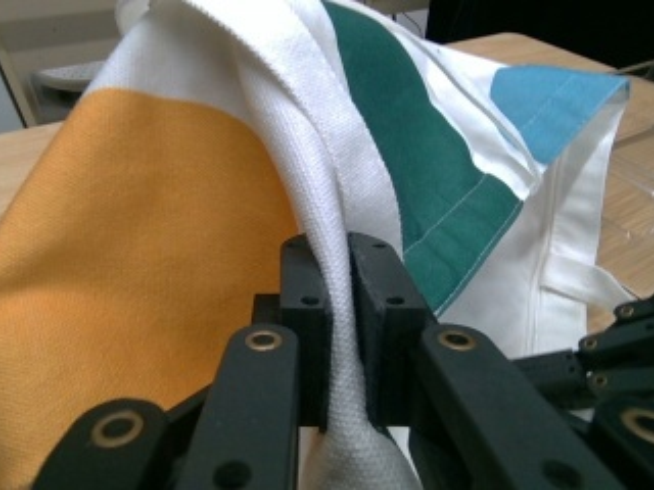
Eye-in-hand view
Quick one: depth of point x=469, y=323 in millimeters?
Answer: 251
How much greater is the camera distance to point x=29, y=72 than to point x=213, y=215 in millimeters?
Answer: 1057
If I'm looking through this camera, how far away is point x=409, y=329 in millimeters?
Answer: 76
